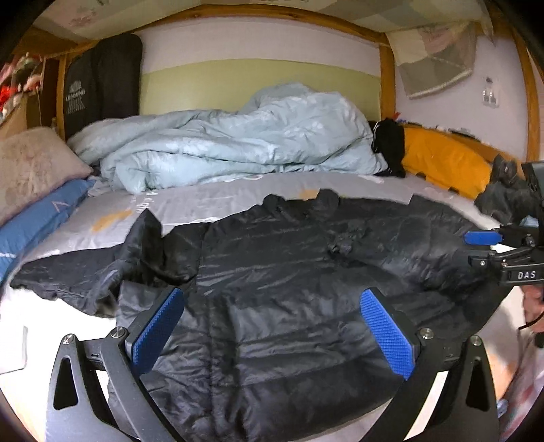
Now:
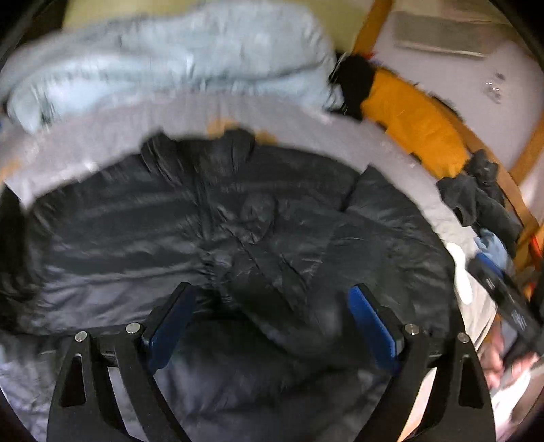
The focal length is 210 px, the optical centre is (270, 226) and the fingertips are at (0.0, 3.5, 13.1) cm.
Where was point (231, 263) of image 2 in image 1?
[351, 246]
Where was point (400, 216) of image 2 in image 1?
[439, 212]
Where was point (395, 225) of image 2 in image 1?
[438, 219]
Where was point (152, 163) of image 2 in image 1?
[275, 211]
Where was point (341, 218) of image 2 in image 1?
[405, 218]
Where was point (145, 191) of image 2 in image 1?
[276, 226]
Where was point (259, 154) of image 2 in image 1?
[344, 204]
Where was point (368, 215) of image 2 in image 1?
[421, 218]
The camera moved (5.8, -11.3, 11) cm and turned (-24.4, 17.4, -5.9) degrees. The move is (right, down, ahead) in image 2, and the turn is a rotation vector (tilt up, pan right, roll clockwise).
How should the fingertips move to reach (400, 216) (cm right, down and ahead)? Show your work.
In image 1: (439, 212)
Lens distortion: too large to triangulate
Depth by eye ≈ 22.2 cm
Right of the camera ≈ 15.9 cm
Down from the camera ≈ -1.2 cm
From the fingertips = (right, down, depth) - fingertips = (15.9, -1.2, 22.2) - (0.0, 3.5, 13.1) = (15.9, -4.7, 9.1) cm
Would closing now pinch that exact spot? no
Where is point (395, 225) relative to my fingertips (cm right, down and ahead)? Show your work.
In image 1: (438, 219)
Lens distortion: too large to triangulate
Depth by eye ≈ 22.0 cm
Right of the camera ≈ 15.1 cm
Down from the camera ≈ -0.1 cm
From the fingertips = (right, down, depth) - fingertips = (15.1, -0.1, 22.0) - (0.0, 3.5, 13.1) = (15.1, -3.6, 8.9) cm
Would closing now pinch that exact spot? no
